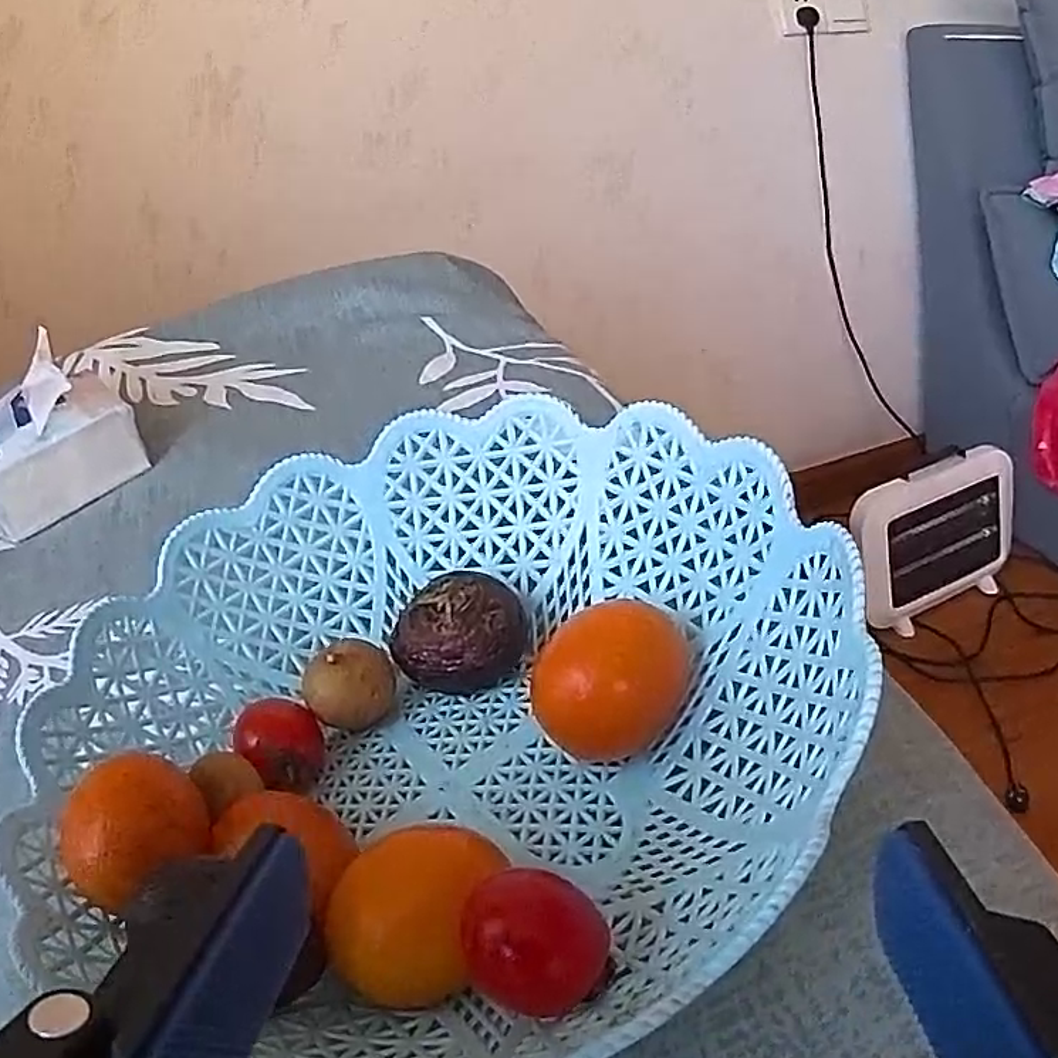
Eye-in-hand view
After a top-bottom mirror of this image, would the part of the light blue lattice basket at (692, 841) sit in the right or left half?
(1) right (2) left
1
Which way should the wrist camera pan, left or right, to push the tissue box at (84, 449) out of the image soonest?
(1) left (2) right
2
